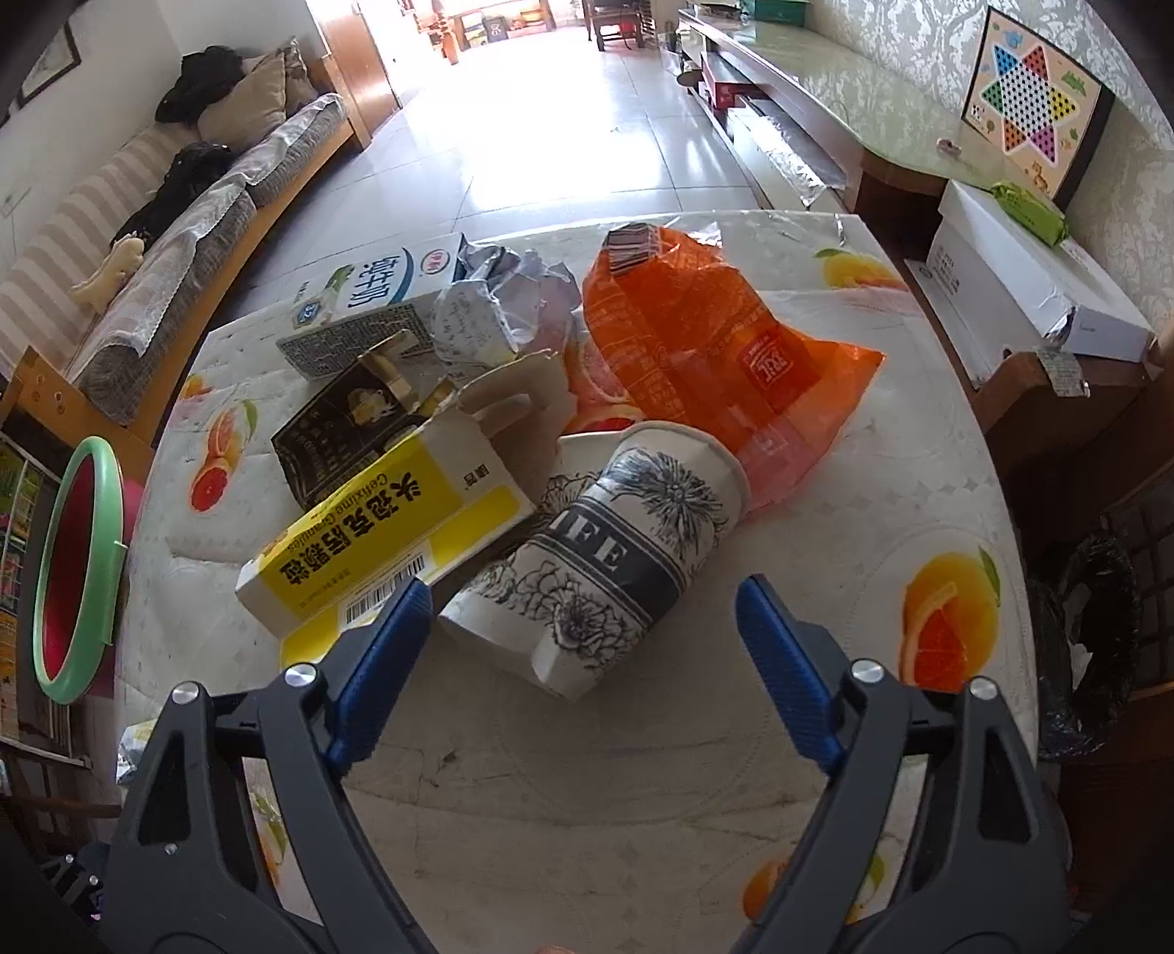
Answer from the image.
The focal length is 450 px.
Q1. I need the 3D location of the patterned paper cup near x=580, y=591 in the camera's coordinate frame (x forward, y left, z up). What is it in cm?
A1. [10.9, 0.1, -3.3]

